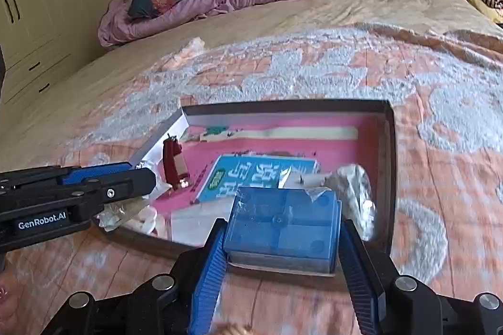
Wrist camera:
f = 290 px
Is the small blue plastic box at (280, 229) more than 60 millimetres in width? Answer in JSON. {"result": false}
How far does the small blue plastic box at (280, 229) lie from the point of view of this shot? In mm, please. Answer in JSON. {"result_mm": 102}
